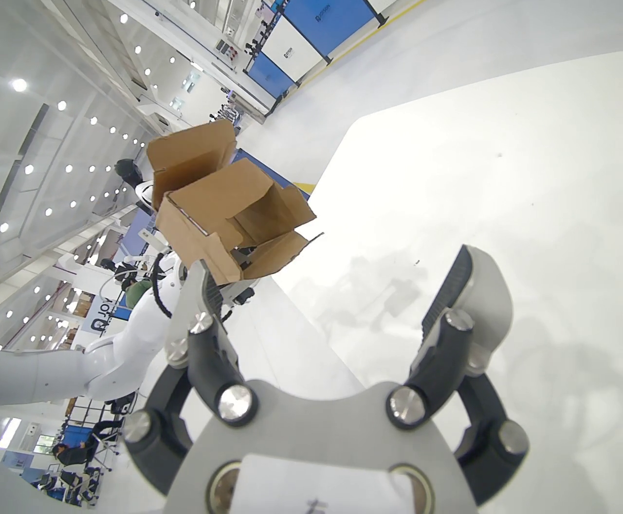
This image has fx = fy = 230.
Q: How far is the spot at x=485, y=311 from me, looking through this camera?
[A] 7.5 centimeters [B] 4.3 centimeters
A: [A] 7.5 centimeters
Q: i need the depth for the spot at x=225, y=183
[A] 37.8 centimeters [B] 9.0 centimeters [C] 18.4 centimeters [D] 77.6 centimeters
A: [C] 18.4 centimeters
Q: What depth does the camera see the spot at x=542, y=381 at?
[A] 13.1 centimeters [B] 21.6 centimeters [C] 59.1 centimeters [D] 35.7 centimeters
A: [B] 21.6 centimeters
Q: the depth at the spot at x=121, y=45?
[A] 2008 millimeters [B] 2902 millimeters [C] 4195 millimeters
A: [C] 4195 millimeters
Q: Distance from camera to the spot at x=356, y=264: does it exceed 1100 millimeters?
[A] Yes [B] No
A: [B] No
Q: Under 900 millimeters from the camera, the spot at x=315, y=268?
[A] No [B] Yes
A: [B] Yes
